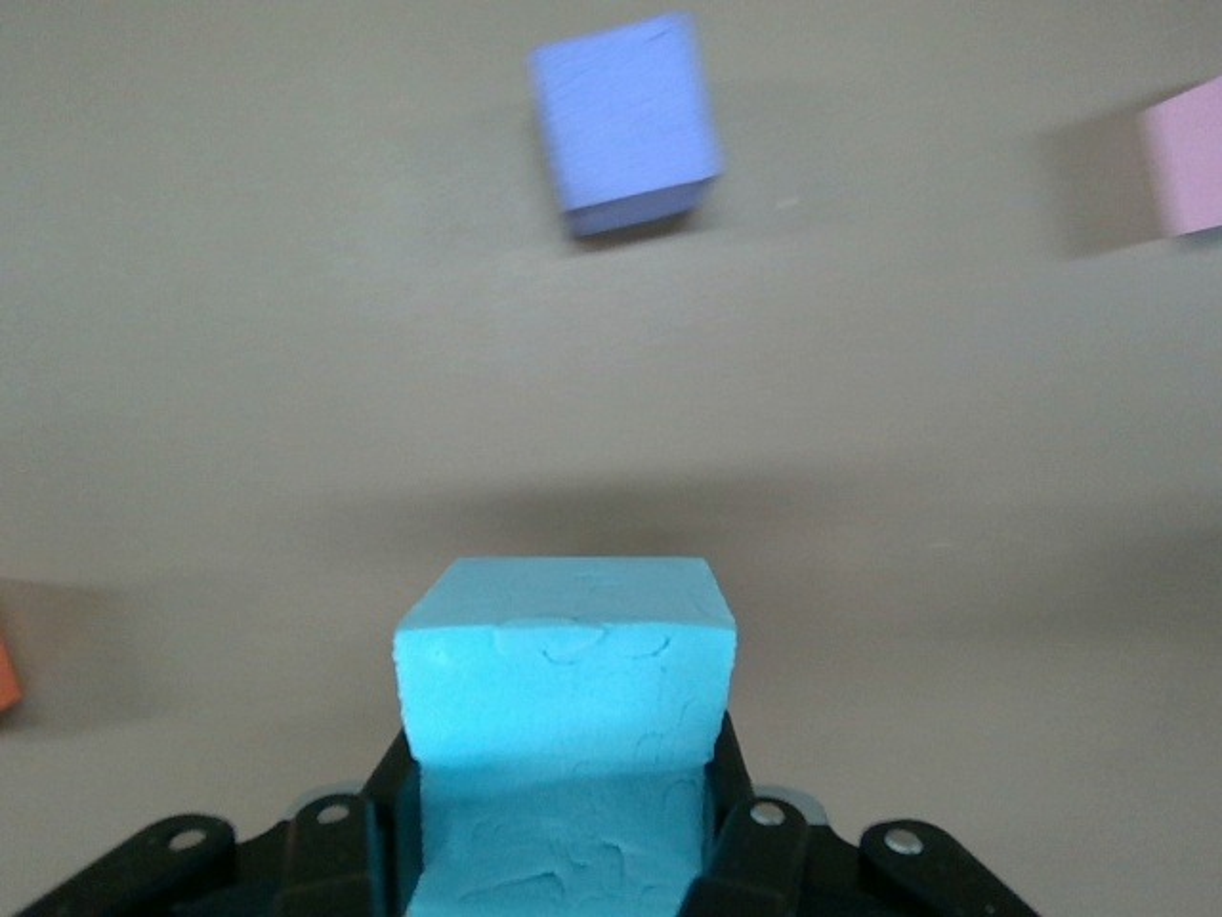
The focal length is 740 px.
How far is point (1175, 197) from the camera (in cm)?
33.9
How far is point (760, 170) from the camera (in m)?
0.33
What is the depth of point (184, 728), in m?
0.35
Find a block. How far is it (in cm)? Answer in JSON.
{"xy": [625, 119], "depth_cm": 26.9}
